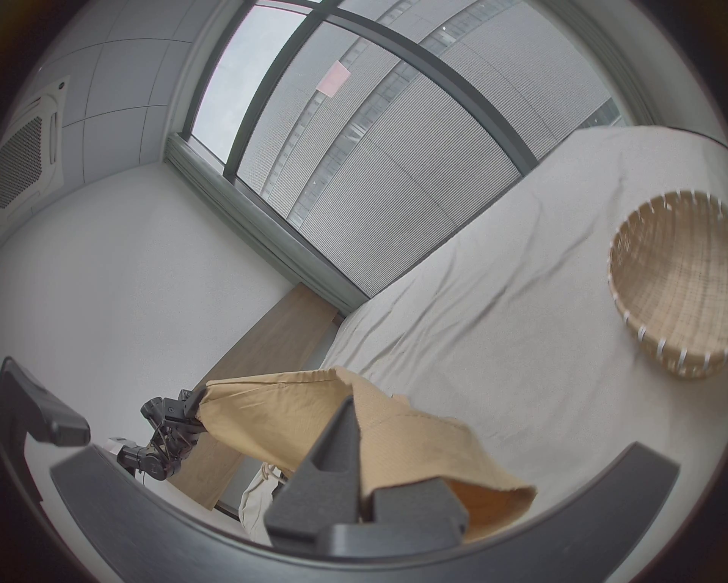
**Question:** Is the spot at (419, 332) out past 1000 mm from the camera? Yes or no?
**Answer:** No

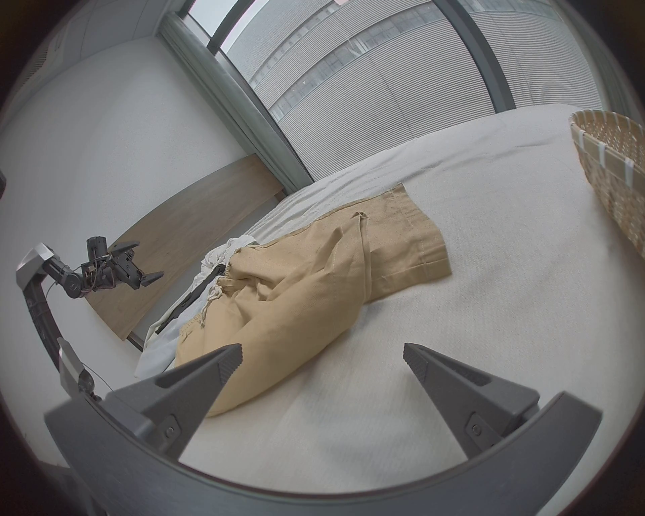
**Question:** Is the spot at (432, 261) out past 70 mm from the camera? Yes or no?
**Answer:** Yes

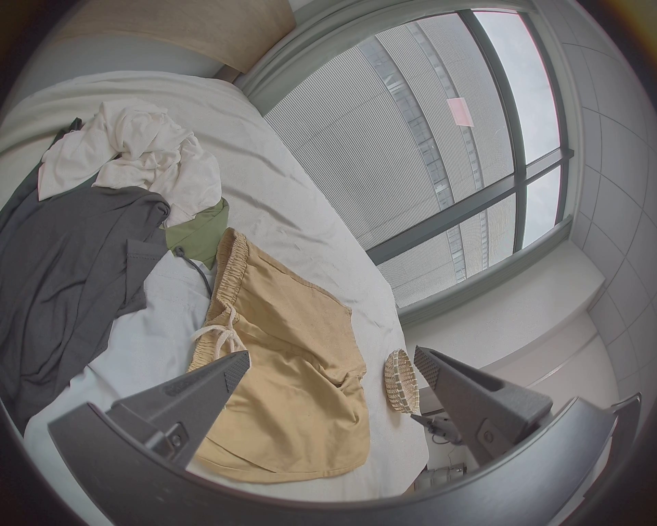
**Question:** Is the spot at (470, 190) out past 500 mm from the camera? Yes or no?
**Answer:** Yes

